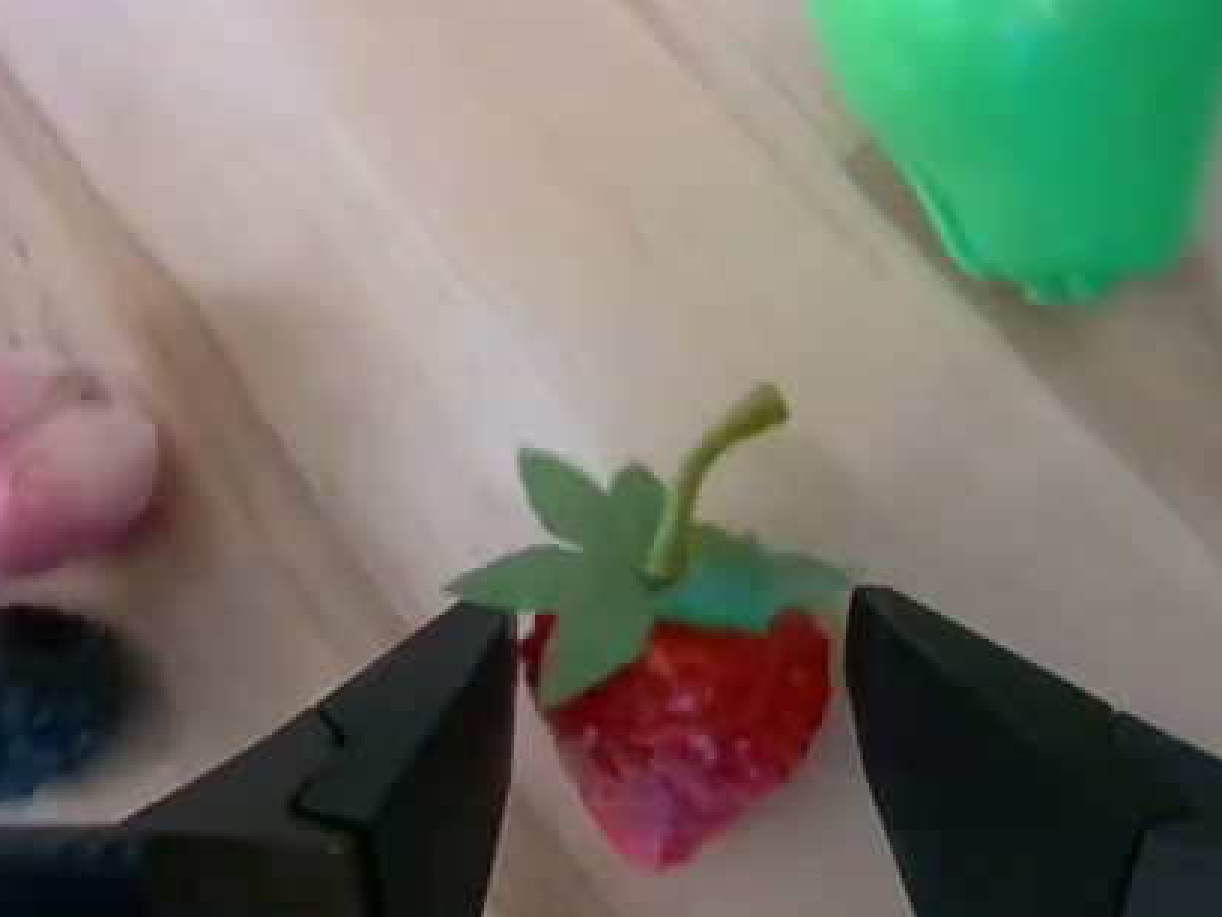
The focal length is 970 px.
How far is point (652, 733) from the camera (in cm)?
9.7
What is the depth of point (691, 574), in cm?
10.6
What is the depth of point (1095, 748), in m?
0.069
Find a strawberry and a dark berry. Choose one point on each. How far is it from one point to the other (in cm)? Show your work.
Strawberry: pixel (676, 652), depth: about 9.8 cm
Dark berry: pixel (19, 685), depth: about 10.9 cm
Gap in the image plane: about 7.4 cm
Depth gap = 10.9 - 9.8 = 1.1 cm
Straight-line distance = sqrt(gap in the image plane^2 + depth gap^2) = sqrt(7.4^2 + 1.1^2) = 7.5 cm
